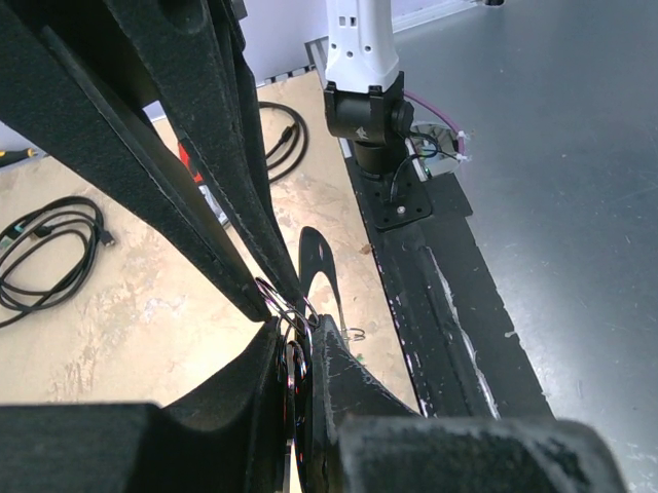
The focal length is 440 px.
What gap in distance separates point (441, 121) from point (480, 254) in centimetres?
20.9

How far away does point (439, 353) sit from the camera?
0.446 metres

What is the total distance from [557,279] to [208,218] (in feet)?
1.450

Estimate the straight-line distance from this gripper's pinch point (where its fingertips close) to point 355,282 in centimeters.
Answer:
36.3

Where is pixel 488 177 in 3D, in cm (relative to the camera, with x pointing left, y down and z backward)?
(-19.3, -8.4, -53.5)

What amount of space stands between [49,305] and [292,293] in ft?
1.926

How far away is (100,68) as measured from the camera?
0.271 feet

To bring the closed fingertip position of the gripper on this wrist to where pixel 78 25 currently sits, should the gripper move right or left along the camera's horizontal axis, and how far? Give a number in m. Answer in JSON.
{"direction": "left", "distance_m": 0.036}

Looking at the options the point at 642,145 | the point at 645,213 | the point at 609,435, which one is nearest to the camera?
the point at 609,435

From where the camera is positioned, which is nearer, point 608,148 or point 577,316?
point 577,316

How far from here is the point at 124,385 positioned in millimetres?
501

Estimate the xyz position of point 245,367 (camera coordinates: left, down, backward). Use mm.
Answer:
(18, 27, -97)

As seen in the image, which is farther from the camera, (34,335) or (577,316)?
(34,335)

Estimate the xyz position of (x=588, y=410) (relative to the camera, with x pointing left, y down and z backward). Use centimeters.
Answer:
(-23.2, 14.6, -39.0)

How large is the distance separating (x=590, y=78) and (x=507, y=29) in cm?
15.3

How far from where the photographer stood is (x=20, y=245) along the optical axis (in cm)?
64.8

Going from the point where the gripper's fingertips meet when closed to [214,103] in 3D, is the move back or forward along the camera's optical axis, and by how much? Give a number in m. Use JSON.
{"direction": "back", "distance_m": 0.059}

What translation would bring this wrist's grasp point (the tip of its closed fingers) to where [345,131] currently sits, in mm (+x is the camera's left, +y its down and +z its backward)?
(-27, -147, -321)

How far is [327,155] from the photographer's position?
2.023 feet

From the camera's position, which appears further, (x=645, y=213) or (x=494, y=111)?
(x=494, y=111)

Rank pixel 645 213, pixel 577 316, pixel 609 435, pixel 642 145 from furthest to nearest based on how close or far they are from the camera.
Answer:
pixel 642 145 → pixel 645 213 → pixel 577 316 → pixel 609 435

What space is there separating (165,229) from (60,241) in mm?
644

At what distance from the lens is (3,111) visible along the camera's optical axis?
77 millimetres

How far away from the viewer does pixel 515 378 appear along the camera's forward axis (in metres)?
0.416

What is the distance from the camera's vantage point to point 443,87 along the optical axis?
620 mm

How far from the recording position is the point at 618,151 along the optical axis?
51.7 cm

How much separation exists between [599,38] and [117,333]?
0.755m
